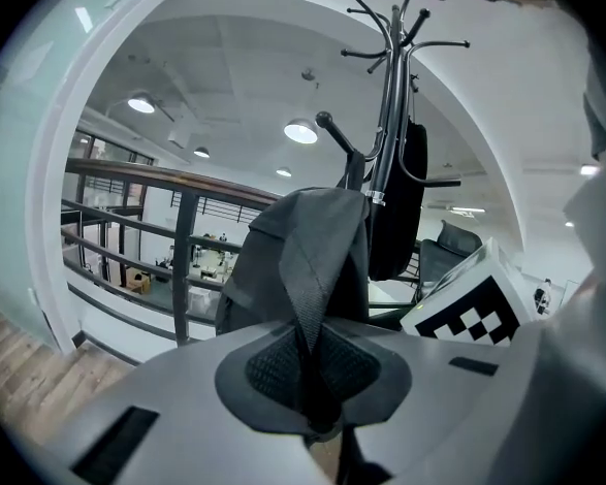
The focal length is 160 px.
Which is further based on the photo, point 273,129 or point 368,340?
point 273,129

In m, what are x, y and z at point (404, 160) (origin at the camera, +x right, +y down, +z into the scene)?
(0.174, -0.142, 0.222)

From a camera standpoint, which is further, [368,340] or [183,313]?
[183,313]

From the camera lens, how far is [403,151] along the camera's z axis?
215 millimetres

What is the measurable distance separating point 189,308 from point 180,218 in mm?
391

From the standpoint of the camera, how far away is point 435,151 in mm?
2608

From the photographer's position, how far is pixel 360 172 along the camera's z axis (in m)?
0.19

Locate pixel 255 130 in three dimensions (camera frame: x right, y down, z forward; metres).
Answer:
(-1.181, -2.772, 3.283)

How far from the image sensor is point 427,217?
5.13 meters

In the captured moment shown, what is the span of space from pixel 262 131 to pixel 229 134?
3.112 feet

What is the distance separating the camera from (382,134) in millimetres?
212

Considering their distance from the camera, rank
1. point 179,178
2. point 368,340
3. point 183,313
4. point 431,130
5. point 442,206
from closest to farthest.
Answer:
point 368,340
point 179,178
point 183,313
point 431,130
point 442,206

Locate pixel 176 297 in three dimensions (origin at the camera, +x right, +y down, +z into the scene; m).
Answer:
(-0.527, 0.229, 0.524)

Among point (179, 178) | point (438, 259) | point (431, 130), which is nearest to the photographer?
point (179, 178)

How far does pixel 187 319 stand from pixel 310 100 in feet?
11.59

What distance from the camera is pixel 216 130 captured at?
3.23 m

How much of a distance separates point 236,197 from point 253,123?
3791 millimetres

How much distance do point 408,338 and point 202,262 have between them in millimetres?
5966

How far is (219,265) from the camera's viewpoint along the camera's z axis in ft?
16.03

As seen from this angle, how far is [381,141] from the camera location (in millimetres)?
216

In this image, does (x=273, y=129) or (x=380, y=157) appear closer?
(x=380, y=157)

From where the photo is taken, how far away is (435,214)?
4786mm

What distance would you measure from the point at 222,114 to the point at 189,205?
3.85 meters
